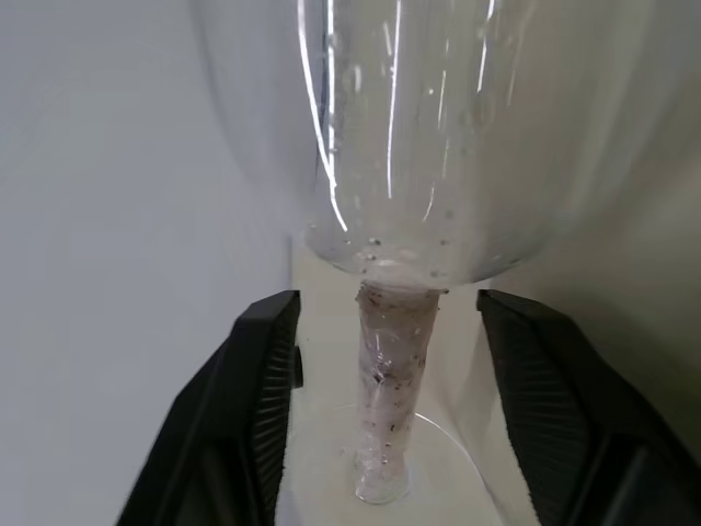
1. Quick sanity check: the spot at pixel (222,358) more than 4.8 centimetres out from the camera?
Yes.
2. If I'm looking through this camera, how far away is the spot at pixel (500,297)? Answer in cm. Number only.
8.9
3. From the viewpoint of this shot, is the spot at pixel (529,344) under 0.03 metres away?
No.
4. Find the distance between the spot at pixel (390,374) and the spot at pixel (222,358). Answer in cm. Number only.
4.6
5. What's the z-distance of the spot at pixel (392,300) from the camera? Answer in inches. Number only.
3.9
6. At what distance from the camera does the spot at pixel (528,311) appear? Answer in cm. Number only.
7.9
